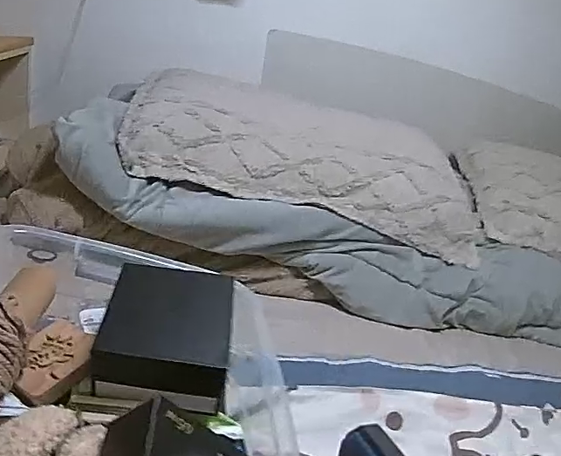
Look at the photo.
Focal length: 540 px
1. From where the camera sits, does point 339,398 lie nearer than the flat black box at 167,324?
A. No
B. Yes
A
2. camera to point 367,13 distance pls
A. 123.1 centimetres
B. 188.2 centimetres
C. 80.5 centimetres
A
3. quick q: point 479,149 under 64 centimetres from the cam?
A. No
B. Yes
A
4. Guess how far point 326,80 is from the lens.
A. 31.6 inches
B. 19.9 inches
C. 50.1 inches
C
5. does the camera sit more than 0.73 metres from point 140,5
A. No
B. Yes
B
